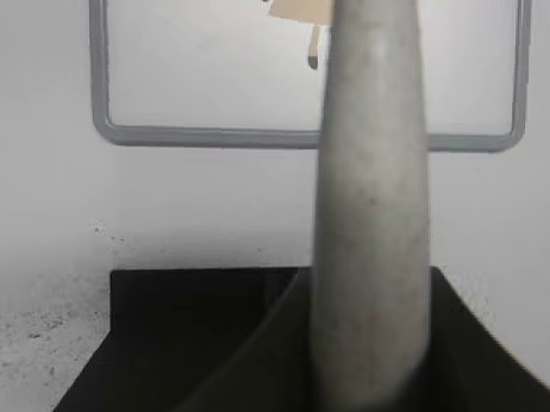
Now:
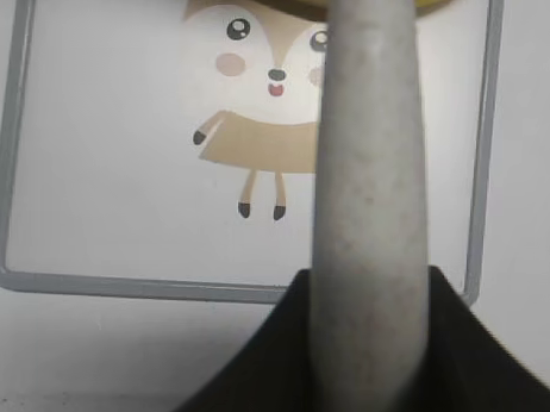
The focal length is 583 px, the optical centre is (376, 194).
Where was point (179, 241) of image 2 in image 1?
[255, 93]
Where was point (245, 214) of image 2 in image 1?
[314, 67]
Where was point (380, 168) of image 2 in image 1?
moved
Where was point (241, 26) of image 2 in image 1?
out of view
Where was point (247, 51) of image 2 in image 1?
out of view
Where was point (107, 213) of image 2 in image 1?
[189, 69]
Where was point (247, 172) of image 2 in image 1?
[311, 26]
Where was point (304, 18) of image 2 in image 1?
out of view
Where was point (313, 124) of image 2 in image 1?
out of view
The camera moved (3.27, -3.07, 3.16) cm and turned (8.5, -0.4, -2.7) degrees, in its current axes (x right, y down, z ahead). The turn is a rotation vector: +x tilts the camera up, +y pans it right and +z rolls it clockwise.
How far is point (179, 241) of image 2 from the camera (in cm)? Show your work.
Match in image 1: (255, 93)
Lens distortion: small
With the camera's turn undone = (255, 93) rotated by (-8.5, 0.4, 2.7) degrees = (264, 175)
Shift in x = 264 - 179 = 85 px
Pixels from centre = 264 - 376 = -112 px
Depth = (focal length * move right - pixels from centre * move ahead) / shift = (583 * 3.27 - (-112) * 3.16) / 85 = (1906.41 - (-353.92)) / 85 = 2260.33 / 85 = 26.6 cm
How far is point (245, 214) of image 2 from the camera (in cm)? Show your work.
Match in image 1: (314, 67)
Lens distortion: small
With the camera's turn undone = (314, 67) rotated by (-8.5, 0.4, 2.7) degrees = (323, 153)
Shift in x = 323 - 245 = 78 px
Pixels from centre = 323 - 376 = -53 px
Depth = (focal length * move right - pixels from centre * move ahead) / shift = (583 * 3.27 - (-53) * 3.16) / 78 = (1906.41 - (-167.48)) / 78 = 2073.89 / 78 = 26.6 cm
